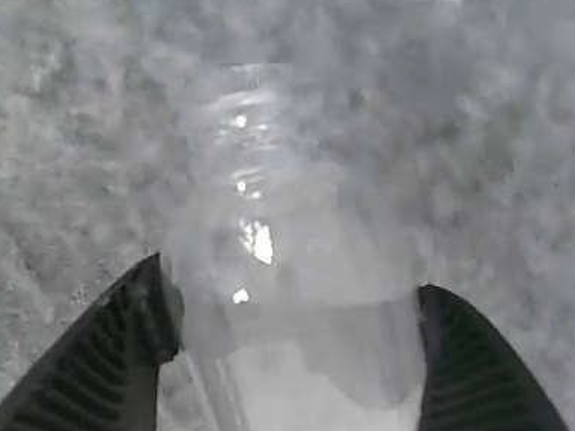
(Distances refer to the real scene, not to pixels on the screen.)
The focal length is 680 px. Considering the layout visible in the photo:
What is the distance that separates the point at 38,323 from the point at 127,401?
0.310ft

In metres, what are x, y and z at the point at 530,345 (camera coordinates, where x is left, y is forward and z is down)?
(-0.065, 0.183, 0.035)

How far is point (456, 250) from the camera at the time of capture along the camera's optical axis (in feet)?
0.56

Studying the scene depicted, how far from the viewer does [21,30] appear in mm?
152

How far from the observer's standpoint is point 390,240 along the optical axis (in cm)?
17.0

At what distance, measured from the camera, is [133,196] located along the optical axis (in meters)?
0.17

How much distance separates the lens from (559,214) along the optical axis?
0.17 m

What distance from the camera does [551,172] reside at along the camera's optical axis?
16.1 centimetres

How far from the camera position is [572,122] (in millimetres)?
155

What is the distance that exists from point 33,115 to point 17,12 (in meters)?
0.02

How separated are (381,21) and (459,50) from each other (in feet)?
0.06

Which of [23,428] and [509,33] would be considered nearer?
[23,428]

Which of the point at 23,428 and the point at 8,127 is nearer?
the point at 23,428

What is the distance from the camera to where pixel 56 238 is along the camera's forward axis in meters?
0.17

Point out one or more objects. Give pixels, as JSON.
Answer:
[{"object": "clear bottle", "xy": [283, 231]}]

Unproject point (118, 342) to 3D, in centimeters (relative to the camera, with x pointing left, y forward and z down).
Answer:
(2.8, 11.4, 2.1)

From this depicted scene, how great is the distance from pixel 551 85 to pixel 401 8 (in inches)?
1.53
